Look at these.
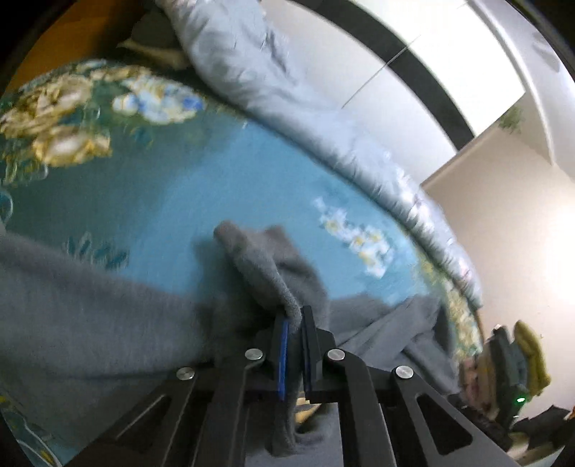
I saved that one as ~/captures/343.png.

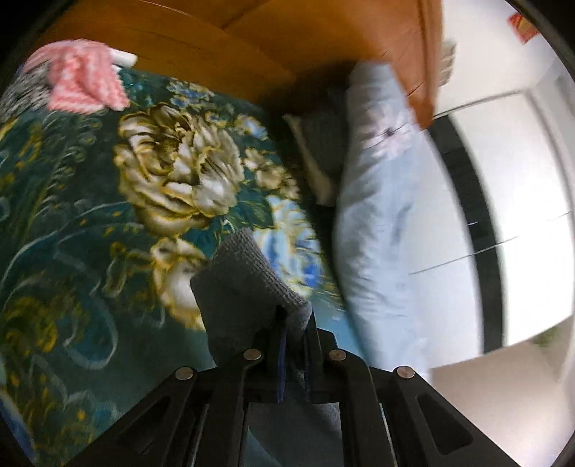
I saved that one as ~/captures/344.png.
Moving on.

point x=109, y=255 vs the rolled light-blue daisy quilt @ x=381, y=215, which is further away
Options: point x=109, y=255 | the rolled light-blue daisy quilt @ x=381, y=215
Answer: the rolled light-blue daisy quilt @ x=381, y=215
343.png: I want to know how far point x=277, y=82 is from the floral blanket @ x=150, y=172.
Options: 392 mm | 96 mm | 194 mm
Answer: 392 mm
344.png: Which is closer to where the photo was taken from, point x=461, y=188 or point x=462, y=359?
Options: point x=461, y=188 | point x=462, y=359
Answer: point x=461, y=188
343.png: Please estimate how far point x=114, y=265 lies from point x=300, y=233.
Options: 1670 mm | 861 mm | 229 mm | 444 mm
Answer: 229 mm
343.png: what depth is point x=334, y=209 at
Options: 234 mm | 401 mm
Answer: 401 mm
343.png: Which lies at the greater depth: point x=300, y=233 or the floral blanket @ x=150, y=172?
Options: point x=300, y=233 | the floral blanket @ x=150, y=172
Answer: point x=300, y=233
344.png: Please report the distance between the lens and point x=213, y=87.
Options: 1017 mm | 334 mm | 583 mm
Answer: 334 mm
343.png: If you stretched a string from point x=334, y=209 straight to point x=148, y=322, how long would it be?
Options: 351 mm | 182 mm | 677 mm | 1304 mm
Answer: 351 mm
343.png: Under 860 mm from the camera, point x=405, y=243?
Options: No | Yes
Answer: Yes
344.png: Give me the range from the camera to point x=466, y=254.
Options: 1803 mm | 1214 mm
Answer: 1214 mm
